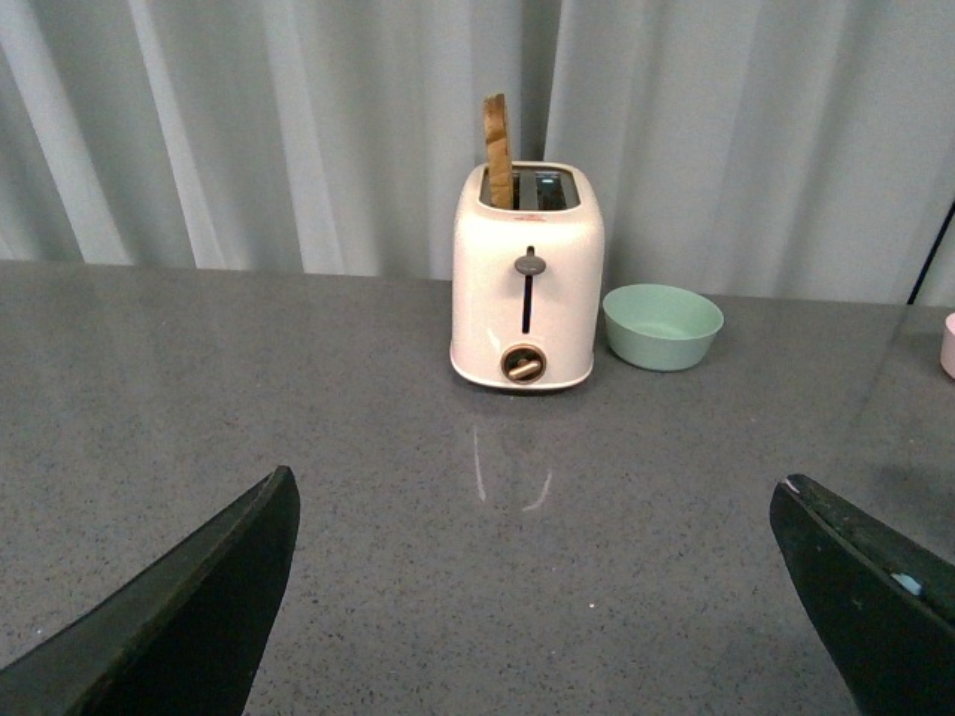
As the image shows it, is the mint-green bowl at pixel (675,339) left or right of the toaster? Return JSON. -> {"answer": "right"}
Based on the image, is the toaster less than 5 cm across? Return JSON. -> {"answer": false}
